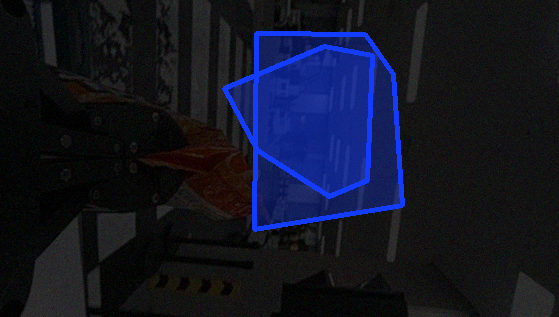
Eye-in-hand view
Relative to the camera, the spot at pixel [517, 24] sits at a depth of 2.07 metres.
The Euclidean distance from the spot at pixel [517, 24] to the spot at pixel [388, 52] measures 3.38 metres.
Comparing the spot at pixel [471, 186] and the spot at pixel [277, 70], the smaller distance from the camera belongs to the spot at pixel [471, 186].
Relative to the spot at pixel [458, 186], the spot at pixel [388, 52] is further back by 2.65 metres.
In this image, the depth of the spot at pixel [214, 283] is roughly 2.41 metres.
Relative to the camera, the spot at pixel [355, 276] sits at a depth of 2.70 metres.
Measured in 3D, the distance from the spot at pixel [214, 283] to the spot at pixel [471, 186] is 2.35 metres.
